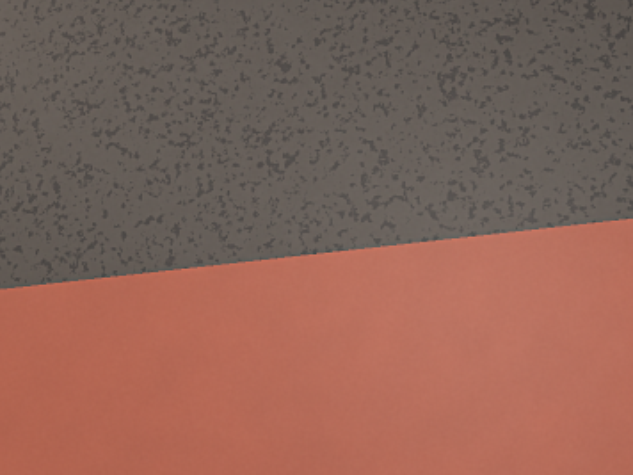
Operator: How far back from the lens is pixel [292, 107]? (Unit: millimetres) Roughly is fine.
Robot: 338
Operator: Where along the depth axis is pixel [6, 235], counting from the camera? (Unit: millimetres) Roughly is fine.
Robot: 352
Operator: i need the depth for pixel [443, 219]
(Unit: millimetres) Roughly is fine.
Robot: 316
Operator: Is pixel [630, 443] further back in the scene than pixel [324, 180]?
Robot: No.
